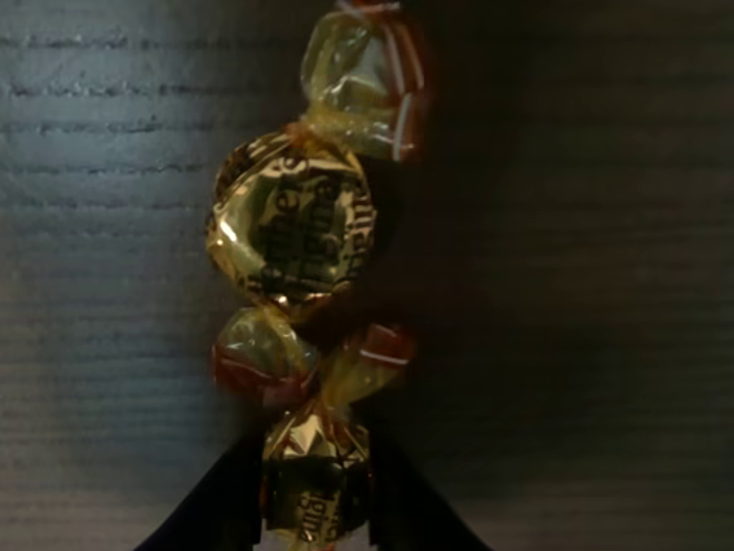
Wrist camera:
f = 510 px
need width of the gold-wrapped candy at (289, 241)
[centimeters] Around 2.1 cm.
